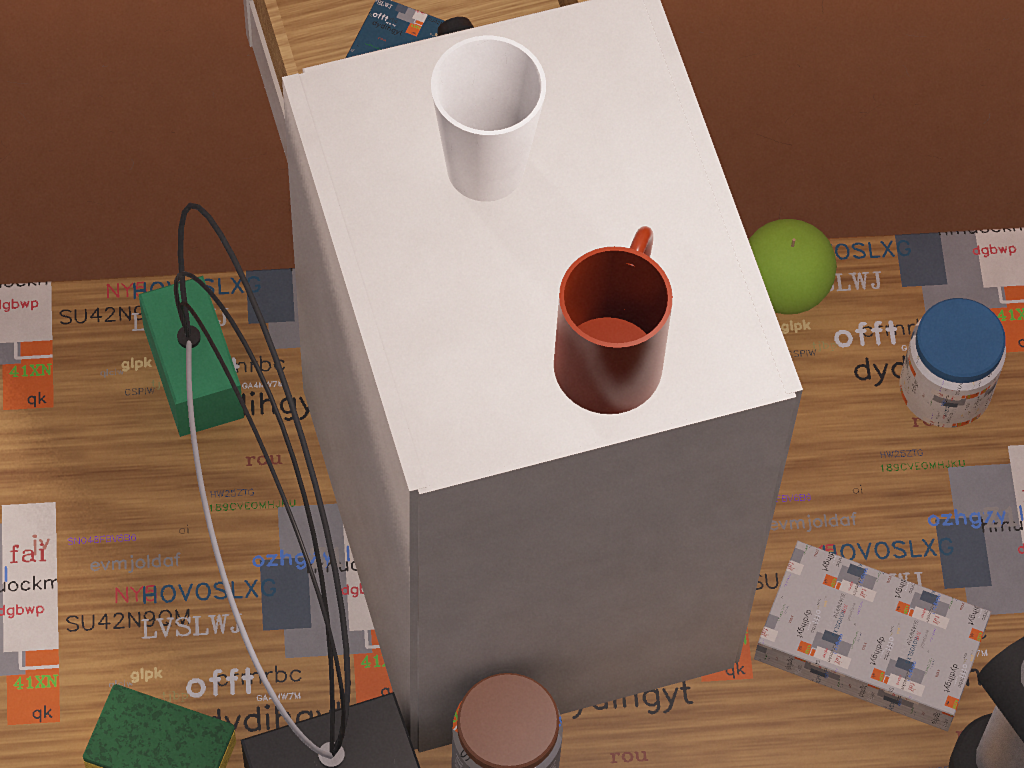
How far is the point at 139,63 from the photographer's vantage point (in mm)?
2889

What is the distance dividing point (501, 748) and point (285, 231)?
32.27 inches

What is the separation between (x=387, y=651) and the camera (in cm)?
262.2

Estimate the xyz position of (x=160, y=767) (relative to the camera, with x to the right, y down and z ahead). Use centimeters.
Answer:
(-26.5, 28.9, 259.3)

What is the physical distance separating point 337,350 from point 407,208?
17.2 centimetres

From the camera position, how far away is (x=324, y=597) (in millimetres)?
2482

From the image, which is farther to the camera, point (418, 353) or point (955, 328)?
point (955, 328)

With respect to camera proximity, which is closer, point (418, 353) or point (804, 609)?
point (418, 353)

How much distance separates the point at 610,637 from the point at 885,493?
32.3cm

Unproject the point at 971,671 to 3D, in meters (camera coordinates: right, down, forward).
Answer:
(0.358, 0.224, 2.680)

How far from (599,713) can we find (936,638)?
0.874 feet

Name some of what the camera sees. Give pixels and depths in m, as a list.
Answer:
- jar (953, 363): 2.691 m
- box (872, 635): 2.651 m

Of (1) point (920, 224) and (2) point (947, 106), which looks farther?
(1) point (920, 224)

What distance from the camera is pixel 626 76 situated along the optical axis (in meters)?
2.338

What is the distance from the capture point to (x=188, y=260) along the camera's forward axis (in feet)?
10.534

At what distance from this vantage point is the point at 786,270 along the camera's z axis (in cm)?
275.4

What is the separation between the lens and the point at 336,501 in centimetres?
272.9

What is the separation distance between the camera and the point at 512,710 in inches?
98.57
